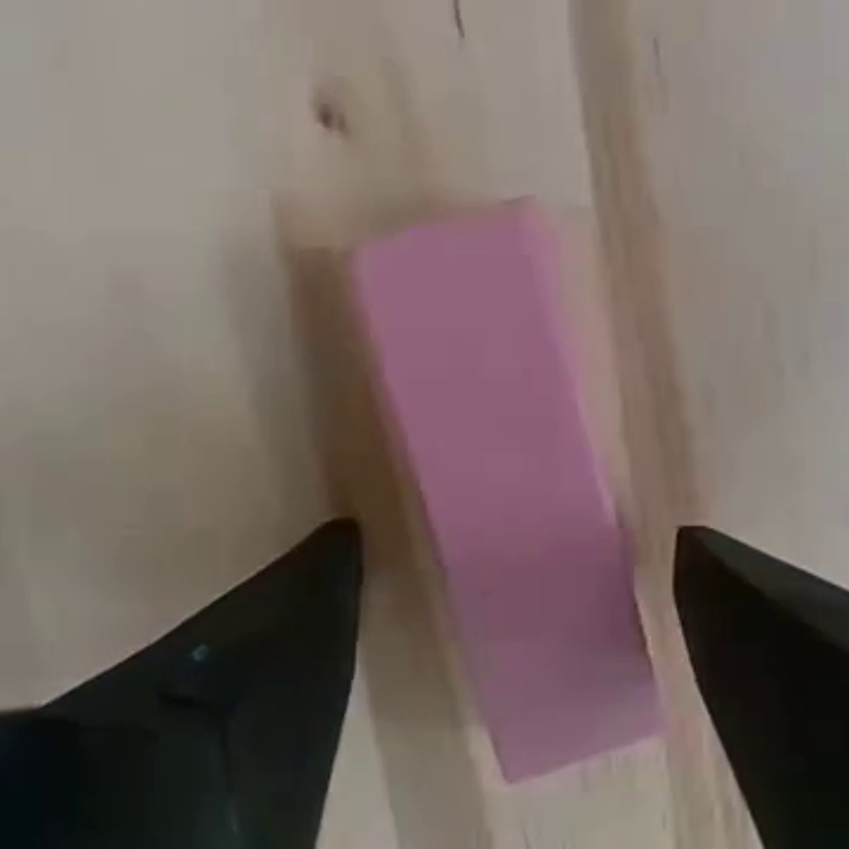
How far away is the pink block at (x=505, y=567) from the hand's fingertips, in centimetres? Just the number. 1.6
